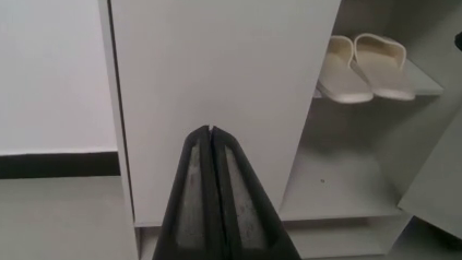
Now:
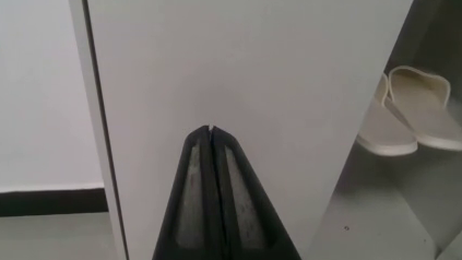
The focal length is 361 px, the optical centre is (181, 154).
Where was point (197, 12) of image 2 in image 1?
out of view
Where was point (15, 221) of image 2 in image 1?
[29, 182]
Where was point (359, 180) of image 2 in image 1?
[336, 143]
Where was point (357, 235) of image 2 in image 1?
[331, 186]
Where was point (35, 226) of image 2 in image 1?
[47, 186]
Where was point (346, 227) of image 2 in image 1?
[322, 180]
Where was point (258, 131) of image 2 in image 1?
[239, 73]
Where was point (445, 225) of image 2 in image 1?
[405, 175]
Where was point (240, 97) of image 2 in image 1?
[225, 42]
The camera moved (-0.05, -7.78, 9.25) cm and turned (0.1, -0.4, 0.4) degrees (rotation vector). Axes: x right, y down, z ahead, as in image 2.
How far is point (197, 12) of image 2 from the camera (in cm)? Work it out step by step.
Same point in image 1: out of view, so can't triangulate
Depth ≈ 26.6 cm
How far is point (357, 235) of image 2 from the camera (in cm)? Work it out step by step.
Same point in image 1: (331, 186)
Lens distortion: small
Without the rotation = (331, 186) rotated by (-0.1, 0.4, -0.4) degrees = (334, 186)
Parallax in y = 186 - 235 = -49 px
Pixels from centre = 186 - 154 = 32 px
Depth = (focal length × move down - pixels from centre × move ahead) / parallax = (361 × (-7.78) - 32 × 9.25) / (-49) = (-2808.58 - 296) / (-49) = -3104.58 / (-49) = 63.4 cm
